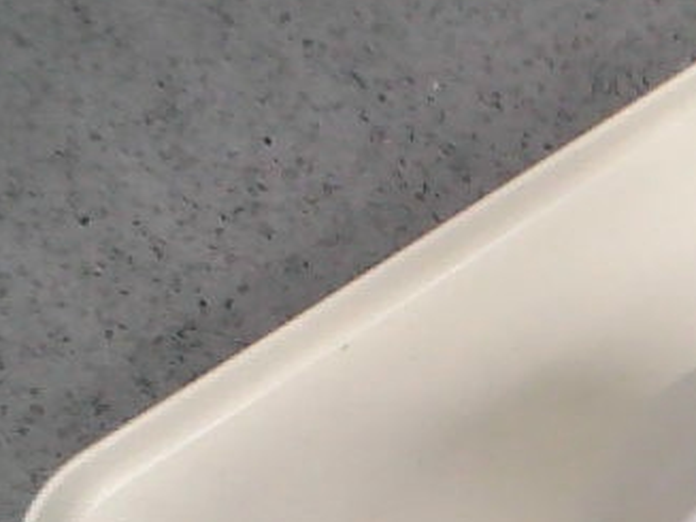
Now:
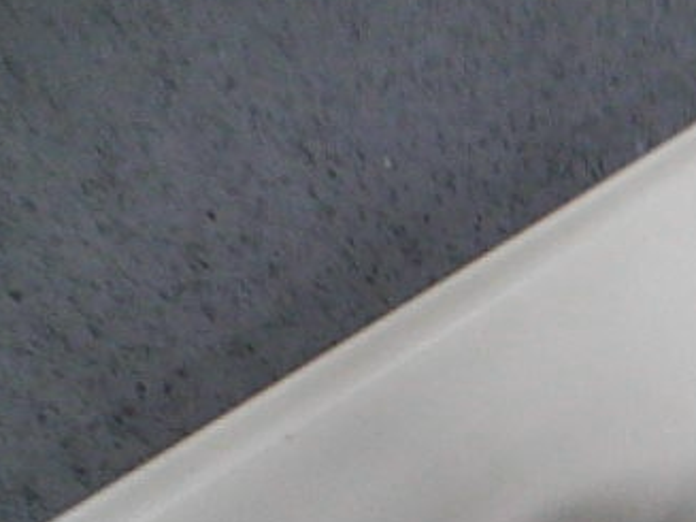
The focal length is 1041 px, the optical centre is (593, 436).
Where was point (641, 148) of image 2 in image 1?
[684, 62]
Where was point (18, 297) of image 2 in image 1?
[84, 221]
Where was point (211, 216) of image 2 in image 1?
[268, 141]
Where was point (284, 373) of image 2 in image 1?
[339, 288]
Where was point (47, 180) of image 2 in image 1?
[112, 111]
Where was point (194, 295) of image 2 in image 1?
[252, 215]
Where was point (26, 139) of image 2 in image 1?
[91, 74]
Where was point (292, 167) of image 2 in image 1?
[343, 92]
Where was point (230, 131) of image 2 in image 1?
[284, 60]
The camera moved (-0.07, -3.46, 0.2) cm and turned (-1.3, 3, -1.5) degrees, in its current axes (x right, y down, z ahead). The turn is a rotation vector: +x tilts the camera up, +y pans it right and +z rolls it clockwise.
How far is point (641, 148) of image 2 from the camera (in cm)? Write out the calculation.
In image 1: (684, 62)
Lens distortion: small
Without the rotation = (684, 62) rotated by (1.3, -3, 1.5) degrees = (640, 38)
Disparity in y = 38 - 148 = -110 px
Pixels from centre = 38 - 436 = -398 px
Depth = (focal length * move down - pixels from centre * move ahead) / disparity = (1041 * (-3.46) - (-398) * 0.2) / (-110) = (-3601.86 - (-79.6)) / (-110) = -3522.26 / (-110) = 32.0 cm
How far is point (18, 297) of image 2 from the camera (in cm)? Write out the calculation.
In image 1: (84, 221)
Lens distortion: small
Without the rotation = (84, 221) rotated by (1.3, -3, 1.5) degrees = (18, 175)
Disparity in y = 175 - 297 = -122 px
Pixels from centre = 175 - 436 = -261 px
Depth = (focal length * move down - pixels from centre * move ahead) / disparity = (1041 * (-3.46) - (-261) * 0.2) / (-122) = (-3601.86 - (-52.2)) / (-122) = -3549.66 / (-122) = 29.1 cm
